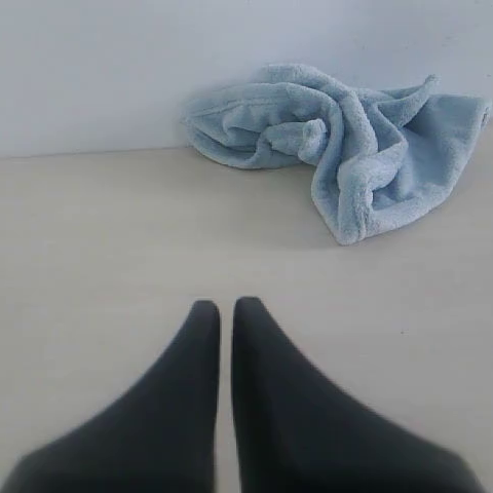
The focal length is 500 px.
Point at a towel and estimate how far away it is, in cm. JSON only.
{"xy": [351, 144], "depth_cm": 47.9}
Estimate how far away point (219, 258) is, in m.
0.459
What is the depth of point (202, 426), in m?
0.066
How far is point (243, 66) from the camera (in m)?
0.623
